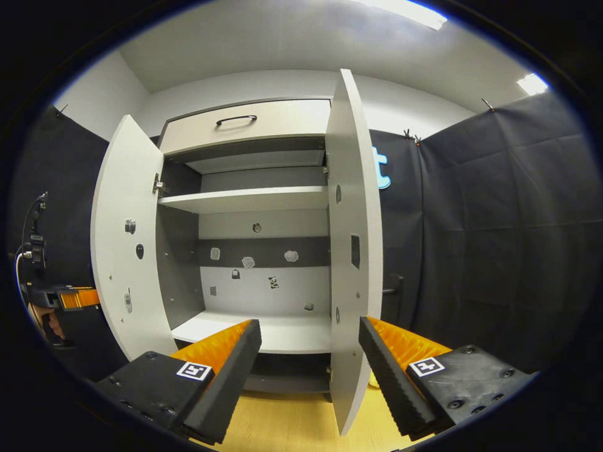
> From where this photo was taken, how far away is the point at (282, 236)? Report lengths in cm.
Maybe 38.3 cm.
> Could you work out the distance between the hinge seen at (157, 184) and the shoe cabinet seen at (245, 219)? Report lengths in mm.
It's about 190 mm.
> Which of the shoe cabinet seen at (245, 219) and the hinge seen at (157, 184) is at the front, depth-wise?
The hinge, by the look of it.
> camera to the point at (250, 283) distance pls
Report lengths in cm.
About 37.4 cm from the camera.
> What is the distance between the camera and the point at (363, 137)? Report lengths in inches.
3.8 in or so.
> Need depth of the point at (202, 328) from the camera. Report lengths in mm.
Its depth is about 266 mm.
